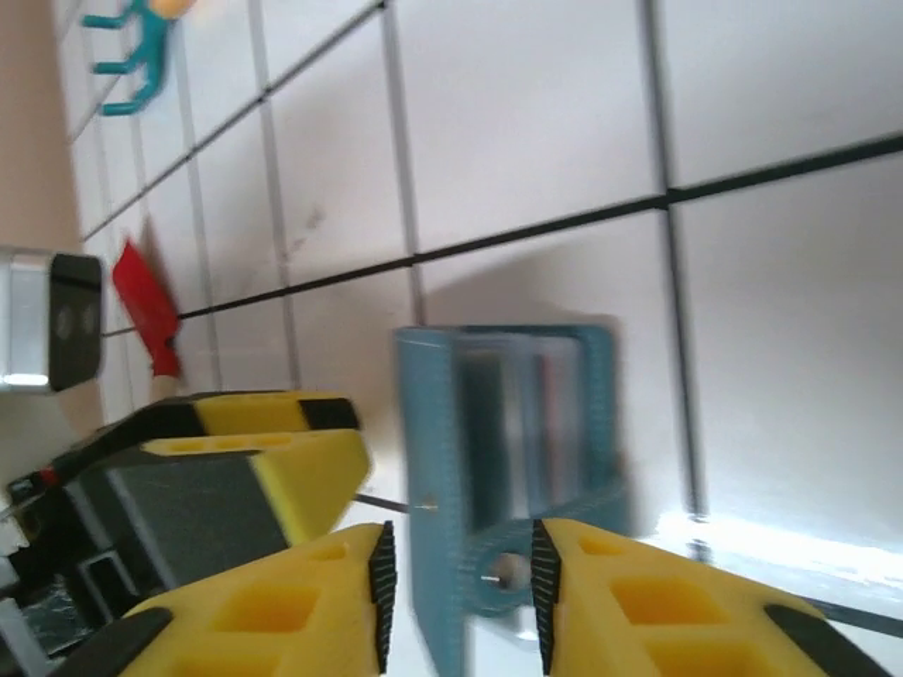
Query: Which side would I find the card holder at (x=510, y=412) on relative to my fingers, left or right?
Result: right
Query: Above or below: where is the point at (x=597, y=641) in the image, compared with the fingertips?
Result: below
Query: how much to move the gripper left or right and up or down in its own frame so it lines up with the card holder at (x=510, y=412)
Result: right by 1.6 centimetres / down by 2.2 centimetres
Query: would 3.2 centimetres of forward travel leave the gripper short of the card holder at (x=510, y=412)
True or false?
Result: true
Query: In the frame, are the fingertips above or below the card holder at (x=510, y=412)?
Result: below
